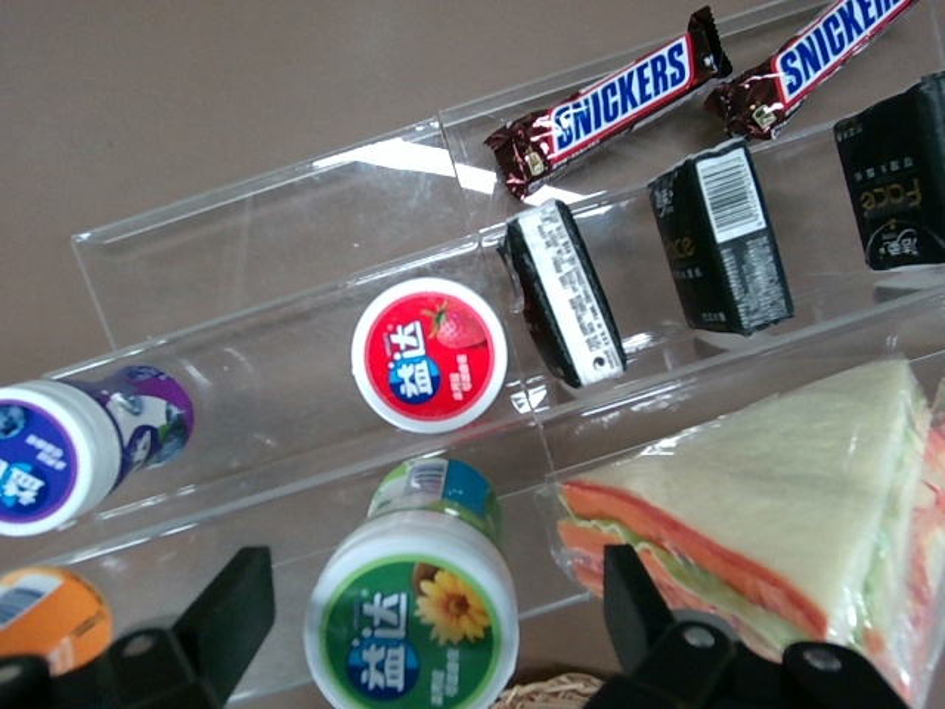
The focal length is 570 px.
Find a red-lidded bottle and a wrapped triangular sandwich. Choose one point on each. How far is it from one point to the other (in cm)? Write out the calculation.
Red-lidded bottle: pixel (431, 355), depth ≈ 19.9 cm
Wrapped triangular sandwich: pixel (768, 497), depth ≈ 15.7 cm
Gap across the image ≈ 10.5 cm
Depth gap = 19.9 - 15.7 = 4.2 cm
Straight-line distance = √(gap across the image² + depth gap²) = √(10.5² + 4.2²) = 11.3 cm
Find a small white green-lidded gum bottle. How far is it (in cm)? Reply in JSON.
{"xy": [412, 609], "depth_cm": 14.2}
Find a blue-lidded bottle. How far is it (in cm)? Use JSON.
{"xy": [59, 451], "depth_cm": 20.0}
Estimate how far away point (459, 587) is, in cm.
14.2
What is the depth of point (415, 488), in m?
0.187
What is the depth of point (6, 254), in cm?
36.1
